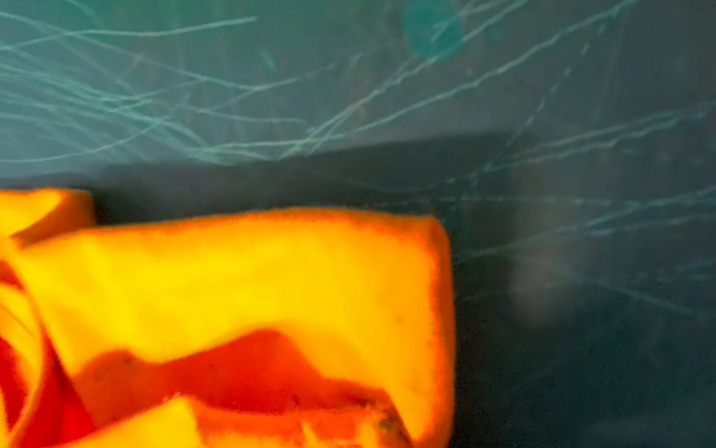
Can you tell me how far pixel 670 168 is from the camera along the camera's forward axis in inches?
3.05

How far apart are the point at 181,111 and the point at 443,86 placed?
0.222 feet

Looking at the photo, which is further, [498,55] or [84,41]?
[84,41]

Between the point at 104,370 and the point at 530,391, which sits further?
the point at 104,370

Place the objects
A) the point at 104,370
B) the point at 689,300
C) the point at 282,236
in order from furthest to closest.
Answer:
the point at 104,370
the point at 282,236
the point at 689,300

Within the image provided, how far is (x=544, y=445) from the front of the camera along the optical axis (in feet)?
0.305

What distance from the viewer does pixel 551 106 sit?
0.085 meters

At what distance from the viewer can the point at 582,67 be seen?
8.2 centimetres

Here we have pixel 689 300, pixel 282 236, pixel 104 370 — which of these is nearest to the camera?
pixel 689 300

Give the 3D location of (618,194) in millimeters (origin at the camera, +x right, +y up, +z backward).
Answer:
(45, 5, -82)

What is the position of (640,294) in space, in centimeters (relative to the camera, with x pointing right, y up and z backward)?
(4.9, -1.1, -8.2)

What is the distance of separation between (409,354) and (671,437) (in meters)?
0.048

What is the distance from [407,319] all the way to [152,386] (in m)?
0.076

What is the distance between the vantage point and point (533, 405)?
9.3 cm

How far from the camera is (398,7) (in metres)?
0.096

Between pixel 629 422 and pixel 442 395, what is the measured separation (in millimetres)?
35

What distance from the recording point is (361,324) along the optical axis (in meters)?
0.095

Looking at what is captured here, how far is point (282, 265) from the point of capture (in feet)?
0.329

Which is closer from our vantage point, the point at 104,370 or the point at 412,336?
the point at 412,336

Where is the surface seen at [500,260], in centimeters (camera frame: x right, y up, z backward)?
(2.8, -0.7, -9.3)

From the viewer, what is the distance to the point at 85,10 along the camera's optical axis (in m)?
0.138

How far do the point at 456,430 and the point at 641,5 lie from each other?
81 mm
